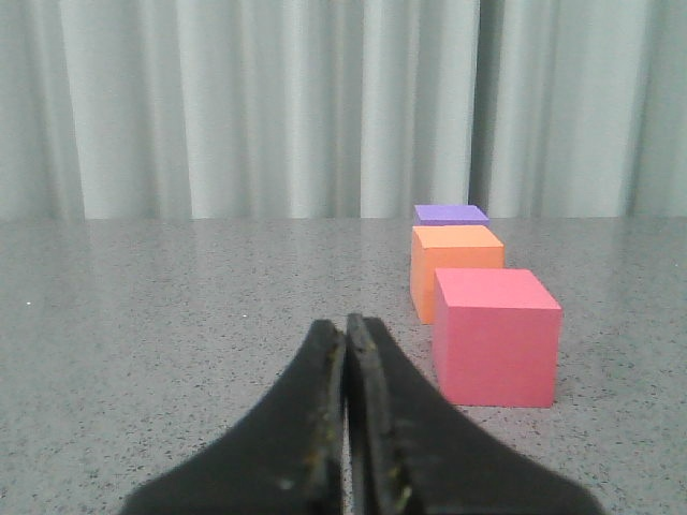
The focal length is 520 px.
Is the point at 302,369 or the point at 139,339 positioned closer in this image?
the point at 302,369

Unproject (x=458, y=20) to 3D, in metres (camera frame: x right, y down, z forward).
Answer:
(0.142, -0.265, 0.659)

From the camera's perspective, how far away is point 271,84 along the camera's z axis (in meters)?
0.69

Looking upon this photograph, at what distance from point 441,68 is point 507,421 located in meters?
0.51

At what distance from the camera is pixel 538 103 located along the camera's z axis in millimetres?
701

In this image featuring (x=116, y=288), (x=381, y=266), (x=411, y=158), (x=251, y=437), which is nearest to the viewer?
(x=251, y=437)

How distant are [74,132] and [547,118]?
0.62 meters

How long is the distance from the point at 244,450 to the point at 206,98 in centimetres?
67.3

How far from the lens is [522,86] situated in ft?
2.24

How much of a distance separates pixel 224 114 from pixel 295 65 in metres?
0.12

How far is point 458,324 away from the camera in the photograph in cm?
28.6

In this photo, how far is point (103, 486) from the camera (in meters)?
0.24

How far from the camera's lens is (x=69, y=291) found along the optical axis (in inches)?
18.57

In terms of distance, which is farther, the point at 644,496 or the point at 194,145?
the point at 194,145

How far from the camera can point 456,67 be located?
0.68m

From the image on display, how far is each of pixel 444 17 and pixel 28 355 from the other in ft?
1.90

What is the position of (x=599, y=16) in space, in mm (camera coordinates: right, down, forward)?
(318, -271, 663)

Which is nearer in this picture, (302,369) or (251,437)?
(251,437)

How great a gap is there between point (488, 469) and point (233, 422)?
24.4cm

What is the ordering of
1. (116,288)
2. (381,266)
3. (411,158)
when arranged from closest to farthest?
1. (116,288)
2. (381,266)
3. (411,158)

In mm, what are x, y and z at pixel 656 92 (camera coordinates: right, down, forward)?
(412, -186, 700)

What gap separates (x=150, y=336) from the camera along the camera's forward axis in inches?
15.15

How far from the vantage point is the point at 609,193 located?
0.72 m
